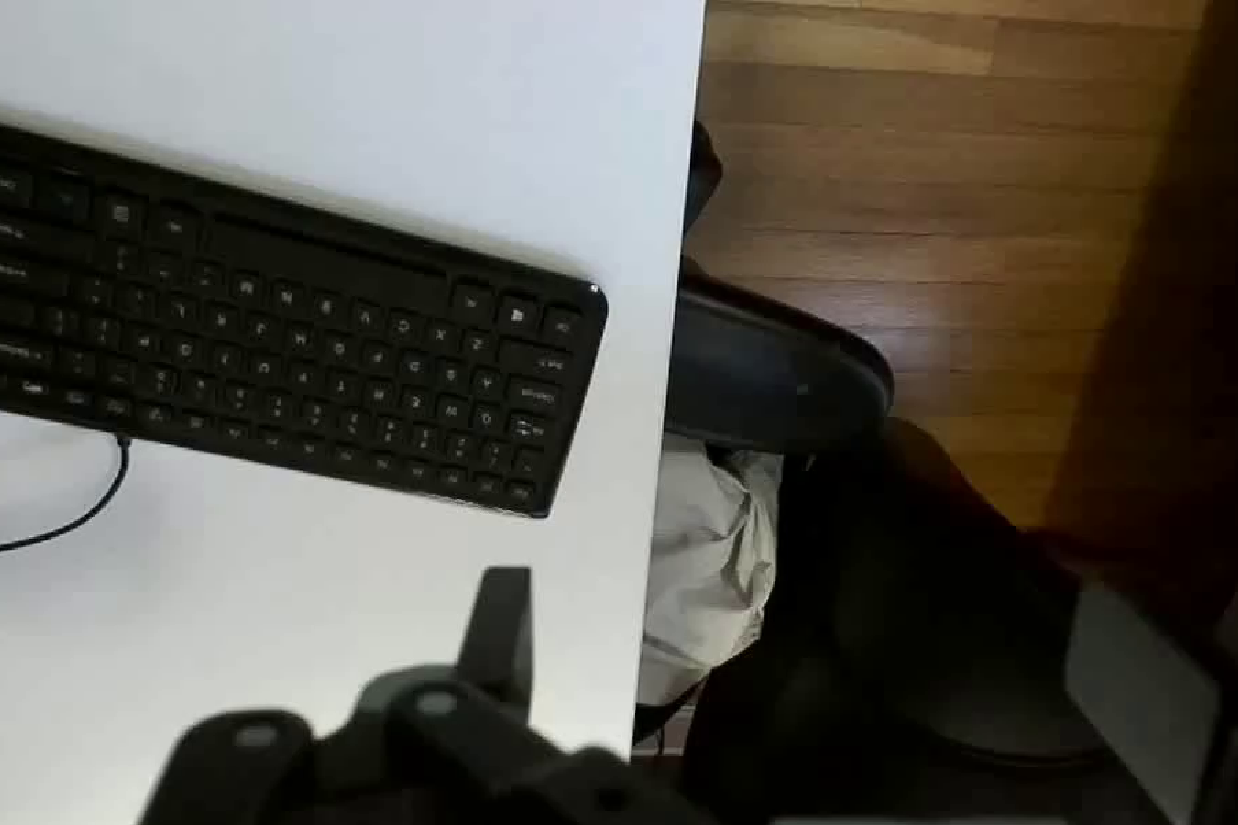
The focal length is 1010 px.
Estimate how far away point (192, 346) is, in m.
0.495
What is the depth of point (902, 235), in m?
1.289
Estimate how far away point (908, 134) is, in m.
1.223
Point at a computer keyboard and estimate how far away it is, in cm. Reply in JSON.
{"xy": [270, 309], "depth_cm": 49.5}
